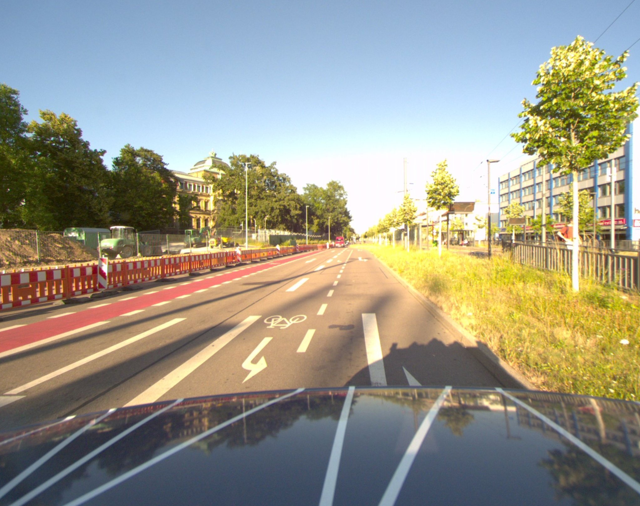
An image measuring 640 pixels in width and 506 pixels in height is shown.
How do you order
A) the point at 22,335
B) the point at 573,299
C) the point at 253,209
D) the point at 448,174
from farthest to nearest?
the point at 253,209, the point at 448,174, the point at 22,335, the point at 573,299

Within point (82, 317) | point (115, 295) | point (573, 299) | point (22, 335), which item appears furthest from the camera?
point (115, 295)

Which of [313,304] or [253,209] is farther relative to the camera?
[253,209]

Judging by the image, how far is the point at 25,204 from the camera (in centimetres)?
3464

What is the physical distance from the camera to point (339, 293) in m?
8.95

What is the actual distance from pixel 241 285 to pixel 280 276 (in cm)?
266

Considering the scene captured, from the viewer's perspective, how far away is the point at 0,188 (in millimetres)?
34027

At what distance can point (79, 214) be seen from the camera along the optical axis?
133 feet

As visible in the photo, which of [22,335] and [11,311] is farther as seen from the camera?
[11,311]

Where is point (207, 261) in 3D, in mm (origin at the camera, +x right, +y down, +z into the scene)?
(-6429, 498, 17677)

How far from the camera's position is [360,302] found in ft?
24.5

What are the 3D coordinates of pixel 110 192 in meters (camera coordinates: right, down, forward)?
(-28.50, -8.42, 42.99)

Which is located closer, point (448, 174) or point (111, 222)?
point (448, 174)

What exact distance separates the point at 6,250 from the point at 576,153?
2518cm

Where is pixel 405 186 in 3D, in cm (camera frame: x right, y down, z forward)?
(887, -676, 2822)

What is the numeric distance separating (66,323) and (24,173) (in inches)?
1531

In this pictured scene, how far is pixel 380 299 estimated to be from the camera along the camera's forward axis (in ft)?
25.2

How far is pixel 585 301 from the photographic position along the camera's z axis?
5097 millimetres

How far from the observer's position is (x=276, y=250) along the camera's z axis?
32003 millimetres

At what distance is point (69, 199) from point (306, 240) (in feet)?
117

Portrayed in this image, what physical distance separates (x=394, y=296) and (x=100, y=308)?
8.47 metres

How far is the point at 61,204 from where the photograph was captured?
4048cm

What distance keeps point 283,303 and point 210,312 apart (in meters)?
1.81
